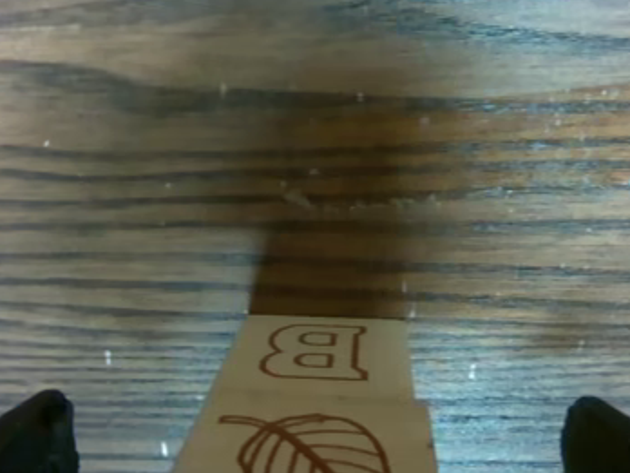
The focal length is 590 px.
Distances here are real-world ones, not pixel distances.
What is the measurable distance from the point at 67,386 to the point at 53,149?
1.90 inches

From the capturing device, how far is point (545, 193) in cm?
10.2

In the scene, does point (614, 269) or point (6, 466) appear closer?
point (6, 466)

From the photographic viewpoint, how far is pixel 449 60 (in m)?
0.098

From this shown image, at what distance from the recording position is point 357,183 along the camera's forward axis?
10.5 cm

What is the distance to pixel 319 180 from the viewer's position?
105 millimetres

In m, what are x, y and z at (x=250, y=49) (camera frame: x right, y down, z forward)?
(-0.011, -0.032, 0.100)

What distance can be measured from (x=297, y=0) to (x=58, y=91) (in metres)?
0.046

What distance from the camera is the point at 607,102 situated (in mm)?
97

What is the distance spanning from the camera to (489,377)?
0.113m

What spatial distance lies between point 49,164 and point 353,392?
0.229ft

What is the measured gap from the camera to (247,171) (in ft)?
0.348

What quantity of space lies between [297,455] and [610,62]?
7.9cm

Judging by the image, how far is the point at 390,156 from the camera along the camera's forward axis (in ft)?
0.338

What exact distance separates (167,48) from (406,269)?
58 mm

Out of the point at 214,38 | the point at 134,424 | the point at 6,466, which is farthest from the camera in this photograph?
the point at 134,424

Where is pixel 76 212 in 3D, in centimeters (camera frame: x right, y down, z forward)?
(-4.5, -0.5, 11.1)

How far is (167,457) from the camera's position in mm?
124

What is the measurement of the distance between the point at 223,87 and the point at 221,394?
52 mm

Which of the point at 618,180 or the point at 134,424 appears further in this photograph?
the point at 134,424

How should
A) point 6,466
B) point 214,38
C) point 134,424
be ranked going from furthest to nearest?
point 134,424 → point 214,38 → point 6,466

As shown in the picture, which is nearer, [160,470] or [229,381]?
[229,381]

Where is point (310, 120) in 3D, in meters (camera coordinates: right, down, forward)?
(-0.001, -0.020, 0.103)
